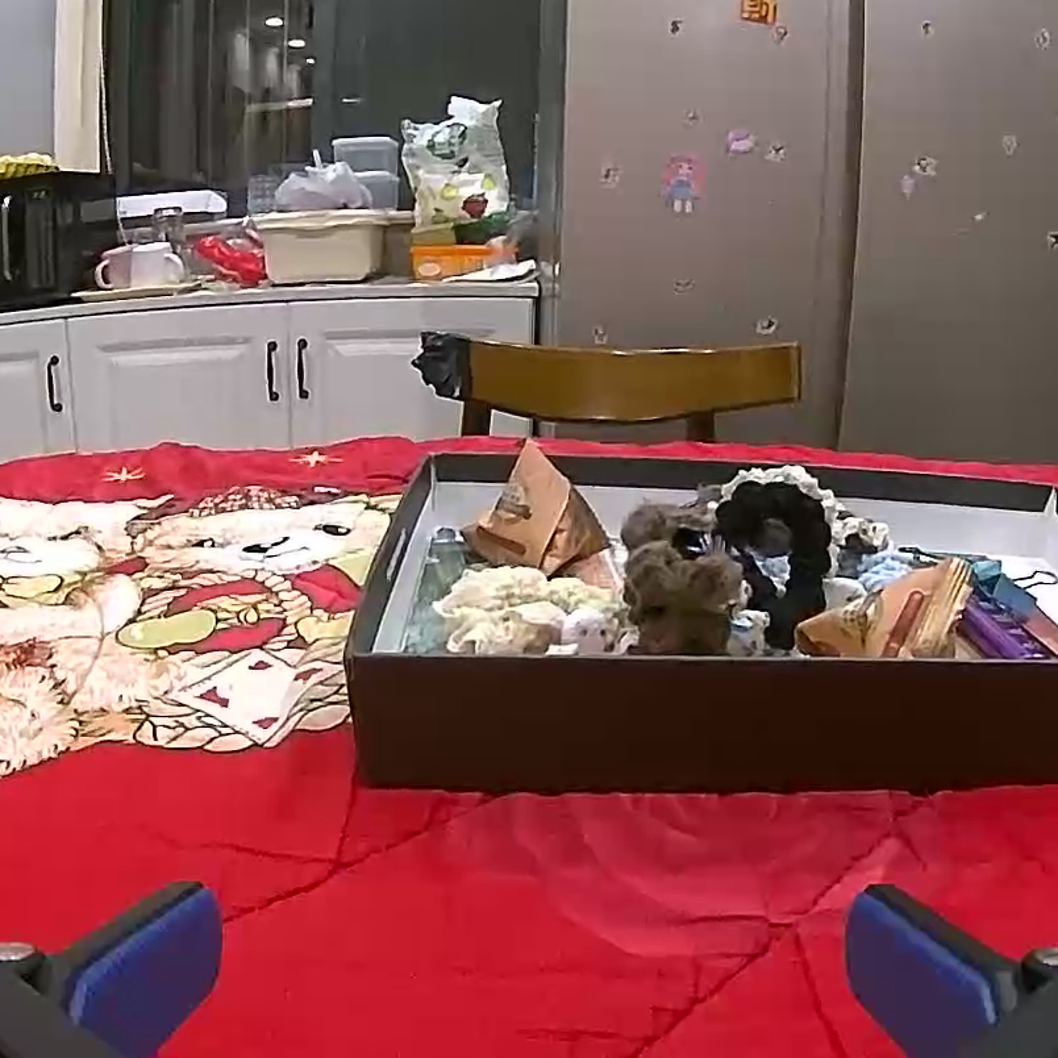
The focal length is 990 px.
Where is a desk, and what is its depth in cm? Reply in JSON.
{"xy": [565, 957], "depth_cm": 21.6}
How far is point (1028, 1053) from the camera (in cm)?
7.4
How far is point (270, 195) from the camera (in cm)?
201.2
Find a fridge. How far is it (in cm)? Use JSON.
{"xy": [840, 126], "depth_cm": 129.6}
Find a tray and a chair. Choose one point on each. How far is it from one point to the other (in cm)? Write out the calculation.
Tray: pixel (825, 725), depth ≈ 26.8 cm
Chair: pixel (629, 383), depth ≈ 118.6 cm
Difference in the image plane ≈ 36.7 cm
Depth difference = 118.6 - 26.8 = 91.8 cm
Distance = sqrt(difference in the image plane^2 + depth difference^2) = sqrt(36.7^2 + 91.8^2) = 98.9 cm
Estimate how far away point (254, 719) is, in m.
0.306
